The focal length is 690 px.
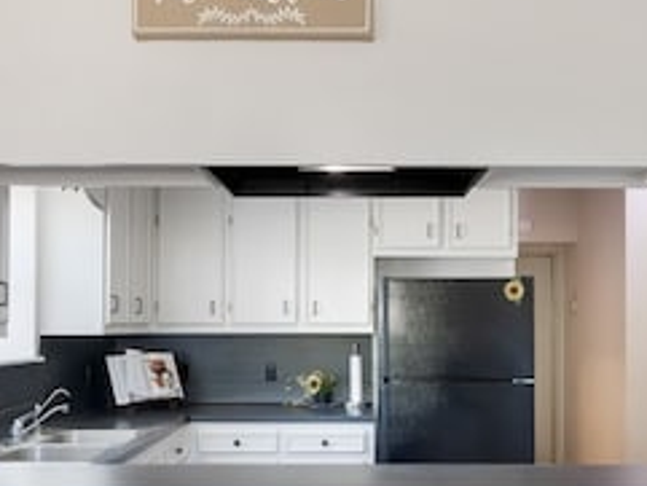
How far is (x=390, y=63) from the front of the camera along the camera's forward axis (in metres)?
1.70

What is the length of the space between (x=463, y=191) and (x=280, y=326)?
1.92 meters

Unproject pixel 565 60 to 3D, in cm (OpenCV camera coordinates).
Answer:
(58, -43, 167)

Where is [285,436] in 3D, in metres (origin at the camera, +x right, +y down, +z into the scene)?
(-0.17, 0.96, 3.30)

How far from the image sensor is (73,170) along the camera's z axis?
1.84m

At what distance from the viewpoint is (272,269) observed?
3.75m

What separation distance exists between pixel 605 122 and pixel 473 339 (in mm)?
1798

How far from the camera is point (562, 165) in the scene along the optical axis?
5.45 feet

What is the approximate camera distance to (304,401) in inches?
152

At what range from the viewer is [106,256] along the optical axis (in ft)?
10.4

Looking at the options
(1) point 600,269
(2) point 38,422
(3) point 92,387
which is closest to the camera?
(2) point 38,422

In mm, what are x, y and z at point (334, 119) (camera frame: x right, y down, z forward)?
(33, -285, 1692)

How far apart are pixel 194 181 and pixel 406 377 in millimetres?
1739

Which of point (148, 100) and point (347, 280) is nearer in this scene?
point (148, 100)

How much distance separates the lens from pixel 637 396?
4098 mm

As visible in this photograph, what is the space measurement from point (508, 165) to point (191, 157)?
29.9 inches

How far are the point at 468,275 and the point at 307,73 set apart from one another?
7.61ft

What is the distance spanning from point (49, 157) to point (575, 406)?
14.7 feet

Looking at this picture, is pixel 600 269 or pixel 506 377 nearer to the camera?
pixel 506 377

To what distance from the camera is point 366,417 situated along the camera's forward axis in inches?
133

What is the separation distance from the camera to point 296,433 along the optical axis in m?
3.30

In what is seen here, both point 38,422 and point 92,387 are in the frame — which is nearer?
point 38,422

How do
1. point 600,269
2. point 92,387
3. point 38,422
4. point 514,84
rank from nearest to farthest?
point 514,84 → point 38,422 → point 92,387 → point 600,269
